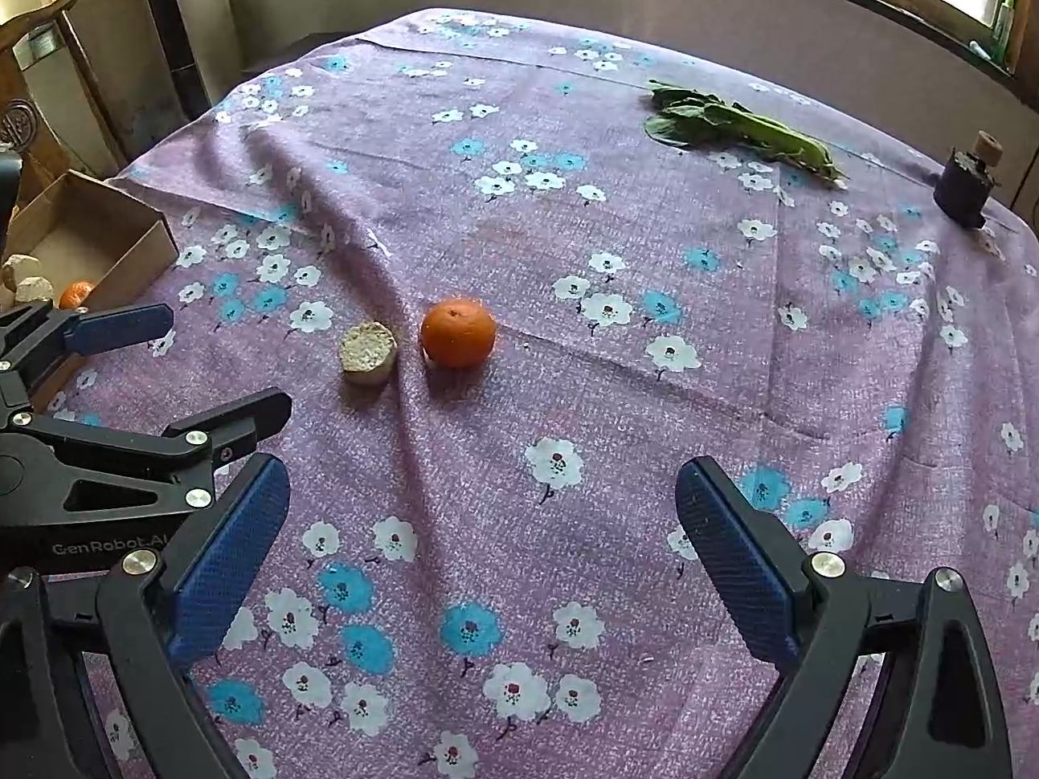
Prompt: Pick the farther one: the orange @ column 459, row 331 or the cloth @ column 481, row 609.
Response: orange

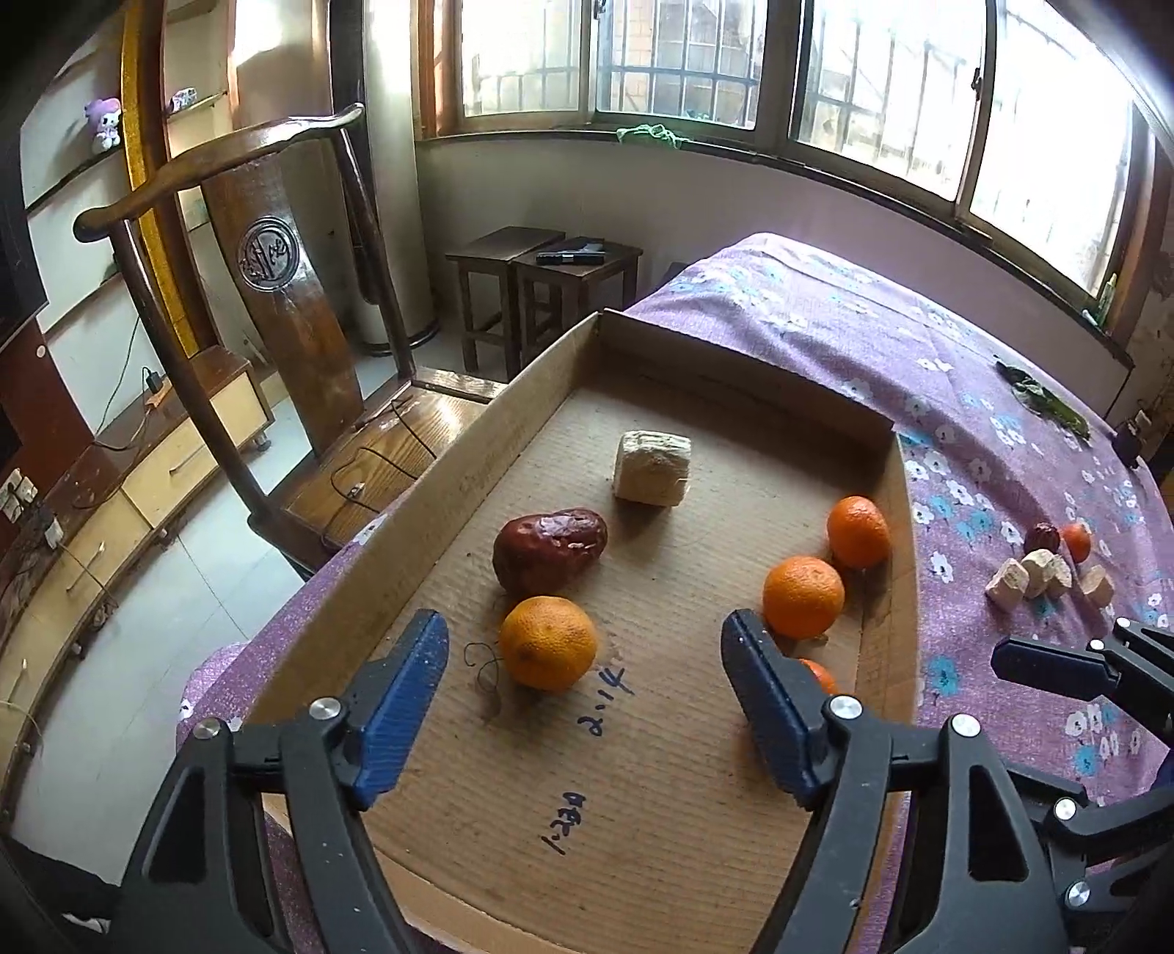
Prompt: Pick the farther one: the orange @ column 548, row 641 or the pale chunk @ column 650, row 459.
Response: pale chunk

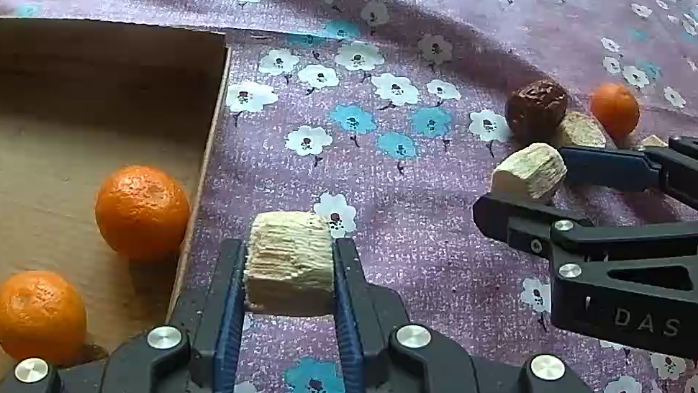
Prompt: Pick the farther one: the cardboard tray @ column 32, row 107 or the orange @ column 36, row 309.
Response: cardboard tray

